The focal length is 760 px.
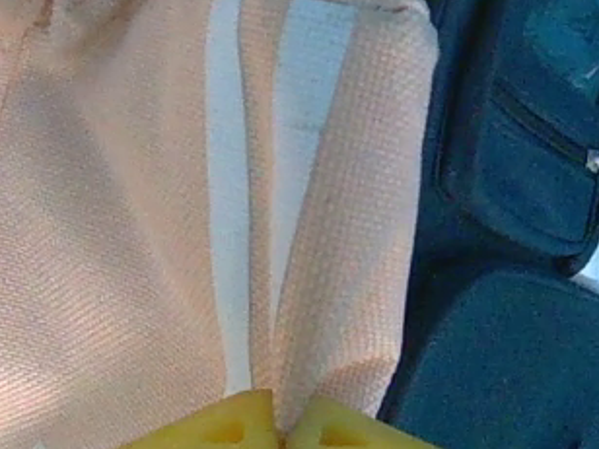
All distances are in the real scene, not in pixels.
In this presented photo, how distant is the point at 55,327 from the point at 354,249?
66 mm

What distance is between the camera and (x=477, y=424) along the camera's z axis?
309 mm

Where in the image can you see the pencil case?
(137, 181)

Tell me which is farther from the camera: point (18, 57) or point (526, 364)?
point (526, 364)

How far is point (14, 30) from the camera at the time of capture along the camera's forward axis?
136mm

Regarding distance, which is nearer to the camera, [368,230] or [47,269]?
[368,230]

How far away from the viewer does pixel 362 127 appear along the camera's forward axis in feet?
0.309

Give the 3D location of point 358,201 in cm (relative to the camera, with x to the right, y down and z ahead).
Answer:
(0.7, -0.3, 9.5)

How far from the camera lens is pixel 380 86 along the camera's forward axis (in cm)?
9.4

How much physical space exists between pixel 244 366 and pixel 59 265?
47 millimetres

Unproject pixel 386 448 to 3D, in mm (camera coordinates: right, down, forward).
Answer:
(9, 22, 78)

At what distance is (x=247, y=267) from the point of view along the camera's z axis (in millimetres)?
107

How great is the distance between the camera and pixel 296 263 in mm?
96

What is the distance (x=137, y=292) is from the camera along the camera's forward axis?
0.131 m

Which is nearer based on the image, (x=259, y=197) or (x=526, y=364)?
(x=259, y=197)

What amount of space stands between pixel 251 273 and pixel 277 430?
0.094 feet

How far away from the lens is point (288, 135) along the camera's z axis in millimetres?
96

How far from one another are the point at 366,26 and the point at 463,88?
0.597 ft
